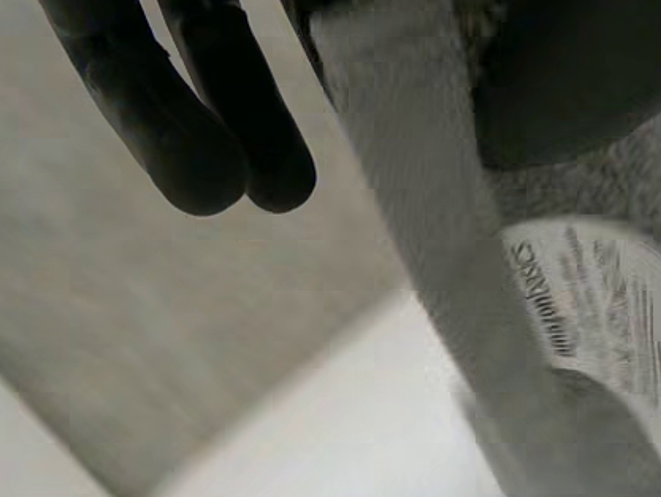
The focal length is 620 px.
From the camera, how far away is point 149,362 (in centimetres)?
64.9

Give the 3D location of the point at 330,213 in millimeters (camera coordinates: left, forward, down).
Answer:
(-1, 675, -38)

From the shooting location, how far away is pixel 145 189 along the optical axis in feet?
2.05

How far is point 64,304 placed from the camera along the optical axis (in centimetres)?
62.3

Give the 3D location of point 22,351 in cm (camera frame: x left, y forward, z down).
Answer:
(29.2, 61.9, 9.8)

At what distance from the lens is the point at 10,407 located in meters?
0.61

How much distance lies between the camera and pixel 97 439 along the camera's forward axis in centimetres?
64.6

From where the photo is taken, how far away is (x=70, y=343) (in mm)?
629

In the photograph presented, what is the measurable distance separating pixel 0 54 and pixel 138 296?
10.09 inches

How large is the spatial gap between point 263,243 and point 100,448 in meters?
0.26

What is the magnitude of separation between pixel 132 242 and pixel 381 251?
0.26m

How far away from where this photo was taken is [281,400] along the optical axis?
1.772ft

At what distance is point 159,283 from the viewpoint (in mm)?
641

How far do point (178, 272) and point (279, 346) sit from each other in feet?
0.42

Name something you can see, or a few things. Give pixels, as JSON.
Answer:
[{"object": "white care label", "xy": [628, 342]}]
